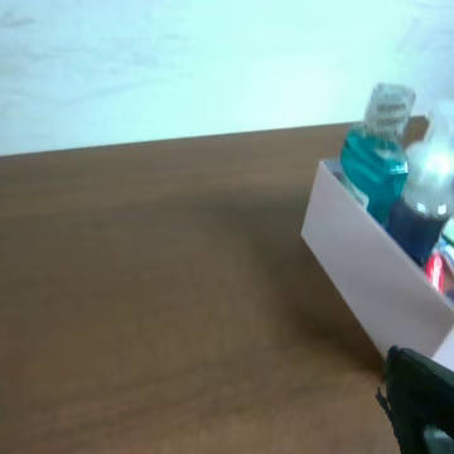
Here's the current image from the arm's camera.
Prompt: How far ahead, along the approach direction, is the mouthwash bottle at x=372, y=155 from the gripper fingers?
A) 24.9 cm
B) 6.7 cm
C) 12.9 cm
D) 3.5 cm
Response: A)

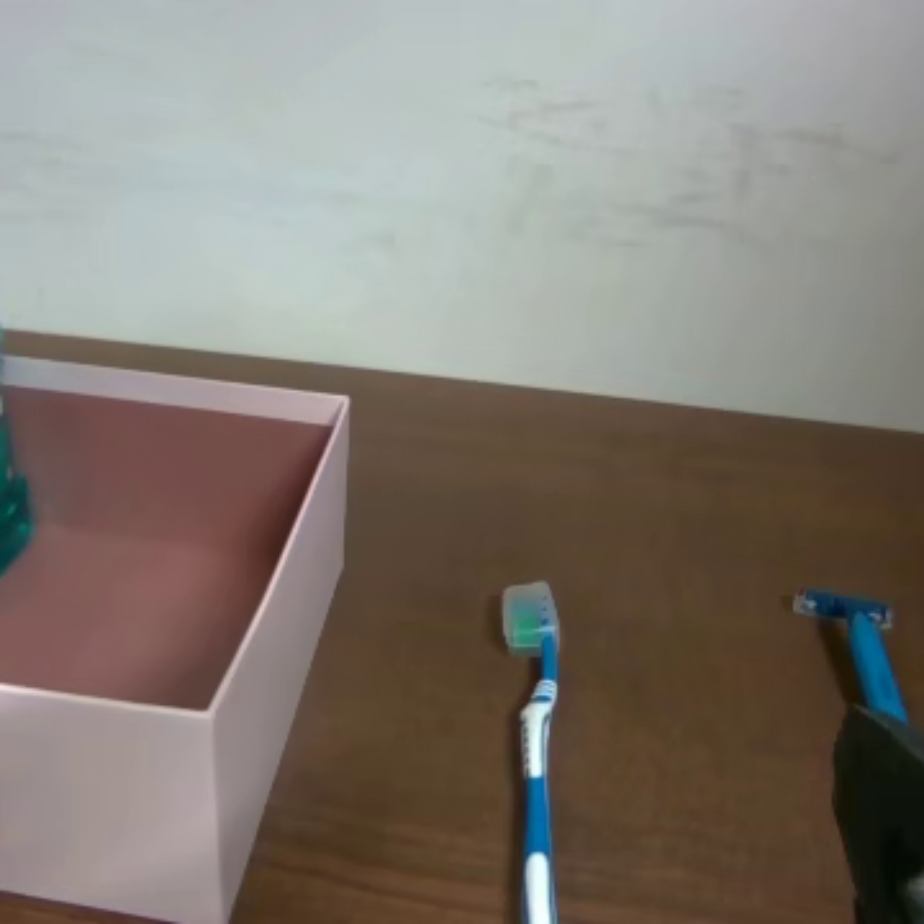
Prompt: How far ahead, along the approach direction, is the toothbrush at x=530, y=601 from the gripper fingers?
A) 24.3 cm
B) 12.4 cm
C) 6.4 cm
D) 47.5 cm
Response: A)

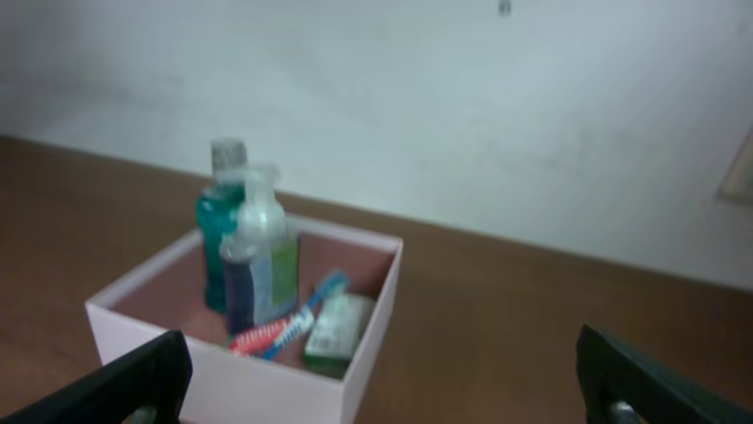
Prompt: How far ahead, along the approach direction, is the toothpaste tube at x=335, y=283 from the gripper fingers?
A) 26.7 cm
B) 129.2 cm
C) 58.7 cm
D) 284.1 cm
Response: A)

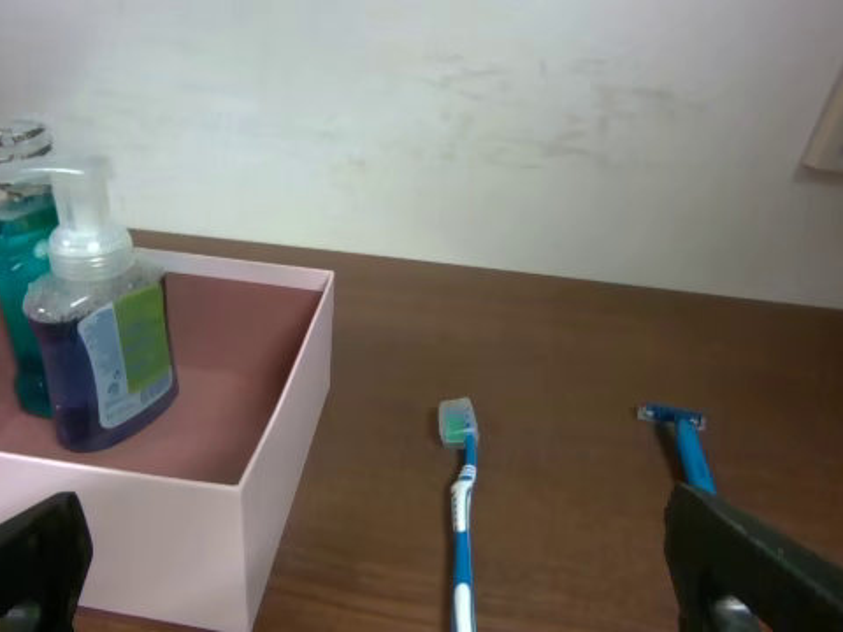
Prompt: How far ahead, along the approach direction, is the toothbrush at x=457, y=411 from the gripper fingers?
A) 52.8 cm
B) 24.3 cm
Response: B)

